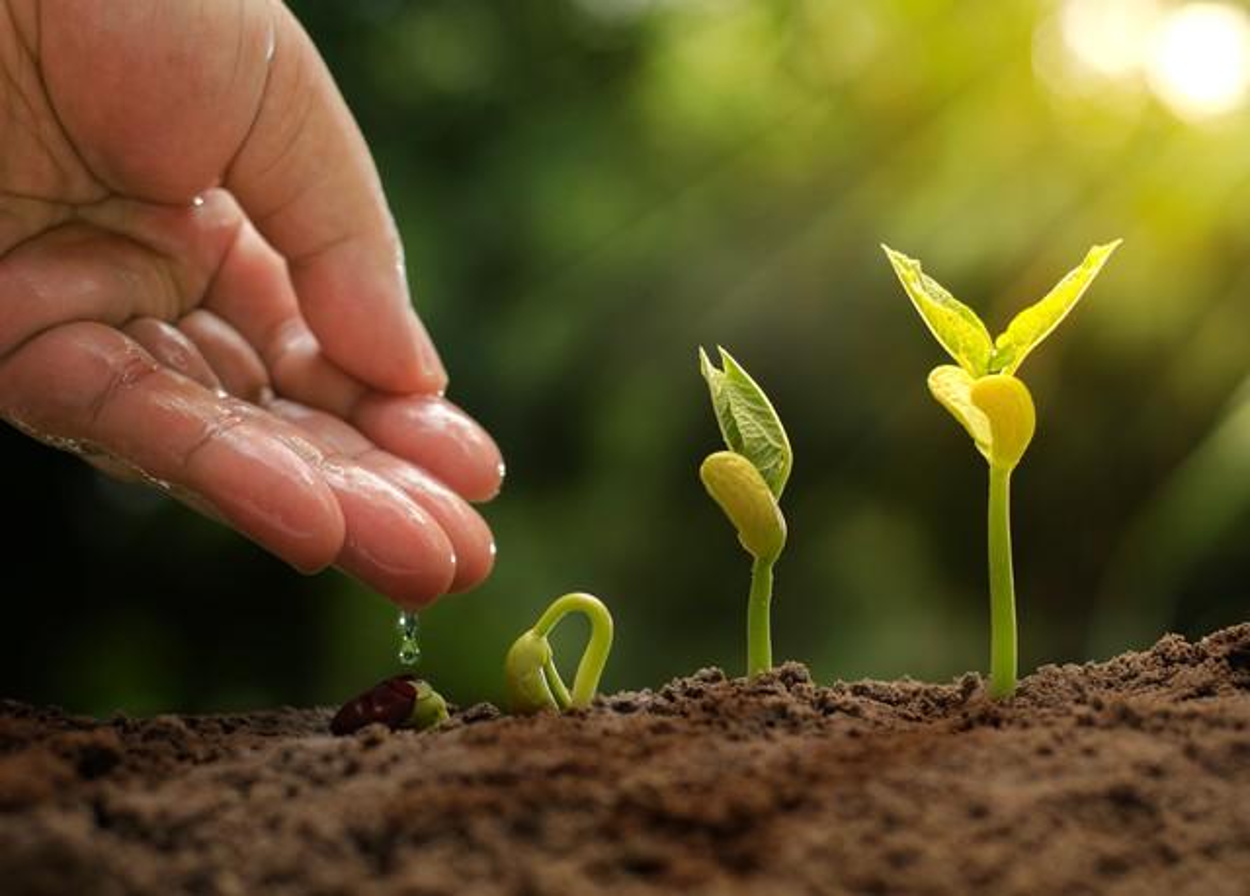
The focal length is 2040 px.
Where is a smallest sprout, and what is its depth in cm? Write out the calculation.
Location: (541, 666)
Opposite edges: (516, 713), (602, 602)
Span in the image = sqrt((602 - 516)**2 + (713 - 602)**2) = 140 px
Actual span ~ 2.3 cm
Distance = focal length * actual span / span in the image = 2040 * 2.3 / 140 = 33.5 cm
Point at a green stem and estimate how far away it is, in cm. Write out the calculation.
Location: (1000, 586)
Opposite edges: (1000, 467), (1002, 695)
Span in the image = sqrt((1002 - 1000)**2 + (695 - 467)**2) = 228 px
Actual span ~ 3.7 cm
Distance = focal length * actual span / span in the image = 2040 * 3.7 / 228 = 33.1 cm
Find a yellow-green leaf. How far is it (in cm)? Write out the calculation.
Location: (749, 420)
Opposite edges: (702, 350), (784, 488)
Span in the image = sqrt((784 - 702)**2 + (488 - 350)**2) = 161 px
Actual span ~ 2.7 cm
Distance = focal length * actual span / span in the image = 2040 * 2.7 / 161 = 34.2 cm
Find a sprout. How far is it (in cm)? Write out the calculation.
Location: (993, 408)
Opposite edges: (961, 303), (1000, 693)
Span in the image = sqrt((1000 - 961)**2 + (693 - 303)**2) = 392 px
Actual span ~ 6.3 cm
Distance = focal length * actual span / span in the image = 2040 * 6.3 / 392 = 32.8 cm
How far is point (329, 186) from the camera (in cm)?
42.6
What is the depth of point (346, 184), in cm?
42.7
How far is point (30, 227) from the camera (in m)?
0.407
